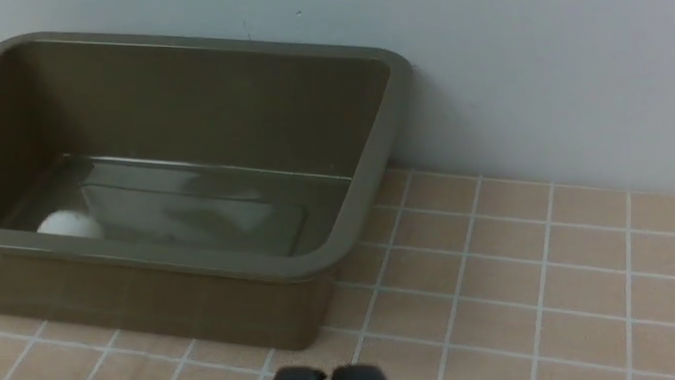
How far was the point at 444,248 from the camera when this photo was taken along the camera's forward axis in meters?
0.568

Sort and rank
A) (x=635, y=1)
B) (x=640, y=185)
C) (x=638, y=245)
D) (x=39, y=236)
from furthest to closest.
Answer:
(x=640, y=185) → (x=638, y=245) → (x=635, y=1) → (x=39, y=236)

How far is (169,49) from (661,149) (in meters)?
0.327

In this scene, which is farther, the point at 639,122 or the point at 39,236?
the point at 639,122

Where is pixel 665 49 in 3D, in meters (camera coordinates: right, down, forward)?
(0.191, -0.082, 0.539)

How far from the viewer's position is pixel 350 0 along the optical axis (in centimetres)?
57.7

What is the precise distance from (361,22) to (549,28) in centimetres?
11.7

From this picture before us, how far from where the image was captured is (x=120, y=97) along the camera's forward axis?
2.108 feet

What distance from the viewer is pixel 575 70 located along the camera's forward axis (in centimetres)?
56.4

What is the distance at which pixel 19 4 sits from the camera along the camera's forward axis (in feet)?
2.158

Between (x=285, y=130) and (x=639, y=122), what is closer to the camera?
(x=639, y=122)

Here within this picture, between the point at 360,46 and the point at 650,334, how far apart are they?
0.824ft

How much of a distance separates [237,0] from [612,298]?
302 millimetres

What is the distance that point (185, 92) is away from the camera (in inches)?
24.70

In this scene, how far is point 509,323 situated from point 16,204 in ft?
1.151

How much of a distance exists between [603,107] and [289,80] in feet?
0.660

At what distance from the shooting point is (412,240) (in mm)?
577

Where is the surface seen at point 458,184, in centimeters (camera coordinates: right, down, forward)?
(8.2, -0.4, 62.1)

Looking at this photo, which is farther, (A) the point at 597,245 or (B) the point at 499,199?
(B) the point at 499,199

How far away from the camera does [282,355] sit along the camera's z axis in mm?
505

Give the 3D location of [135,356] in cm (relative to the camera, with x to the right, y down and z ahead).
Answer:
(-11.5, 9.5, 51.1)

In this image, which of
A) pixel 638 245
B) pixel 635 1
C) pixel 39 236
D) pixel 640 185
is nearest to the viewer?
pixel 39 236

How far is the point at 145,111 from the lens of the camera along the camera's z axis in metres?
0.644
